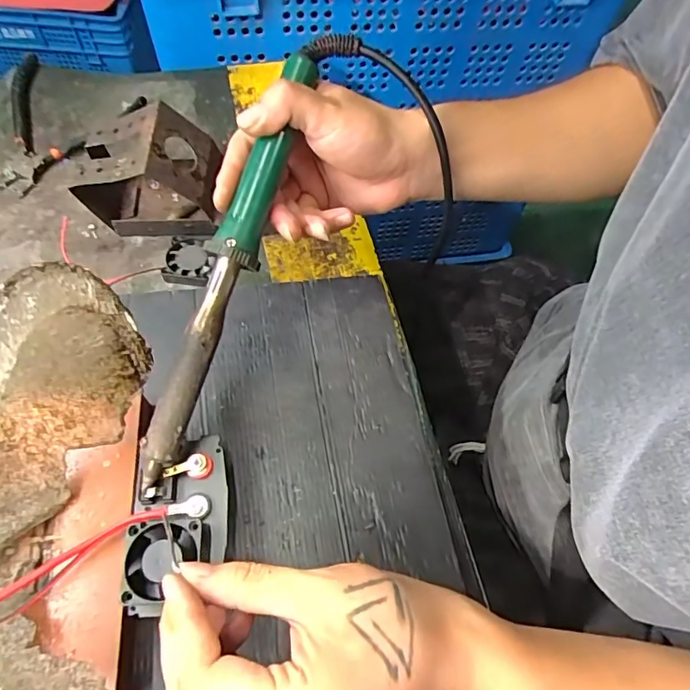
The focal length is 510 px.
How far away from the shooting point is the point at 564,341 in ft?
1.47

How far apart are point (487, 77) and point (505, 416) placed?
44.7 cm

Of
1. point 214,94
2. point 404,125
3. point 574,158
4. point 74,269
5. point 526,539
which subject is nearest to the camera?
point 74,269

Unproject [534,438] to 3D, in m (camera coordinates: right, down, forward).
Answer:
(0.152, 0.075, 0.408)

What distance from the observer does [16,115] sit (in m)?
0.45

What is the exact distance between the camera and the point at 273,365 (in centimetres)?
36.8

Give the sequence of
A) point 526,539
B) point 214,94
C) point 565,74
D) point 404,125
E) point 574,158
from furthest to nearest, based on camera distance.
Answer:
1. point 565,74
2. point 214,94
3. point 526,539
4. point 574,158
5. point 404,125

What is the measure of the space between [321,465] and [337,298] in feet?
0.43

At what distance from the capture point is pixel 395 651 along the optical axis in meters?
0.21

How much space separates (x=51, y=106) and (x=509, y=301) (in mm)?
485

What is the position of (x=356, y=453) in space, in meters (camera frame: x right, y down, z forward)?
(0.008, 0.073, 0.342)

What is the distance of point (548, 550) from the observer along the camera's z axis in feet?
1.25

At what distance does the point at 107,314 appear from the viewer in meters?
0.25

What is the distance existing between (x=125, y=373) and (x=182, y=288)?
12.0 centimetres

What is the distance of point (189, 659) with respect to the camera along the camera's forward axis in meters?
0.19

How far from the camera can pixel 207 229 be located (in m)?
0.42

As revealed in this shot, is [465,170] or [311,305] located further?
[311,305]

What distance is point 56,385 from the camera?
27.3 centimetres

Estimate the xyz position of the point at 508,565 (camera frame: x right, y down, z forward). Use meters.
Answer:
(0.138, 0.187, 0.431)

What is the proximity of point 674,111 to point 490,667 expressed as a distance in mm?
305

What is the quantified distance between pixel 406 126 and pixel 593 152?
0.14 metres

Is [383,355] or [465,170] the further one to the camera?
[383,355]

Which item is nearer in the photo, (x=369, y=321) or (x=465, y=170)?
(x=465, y=170)
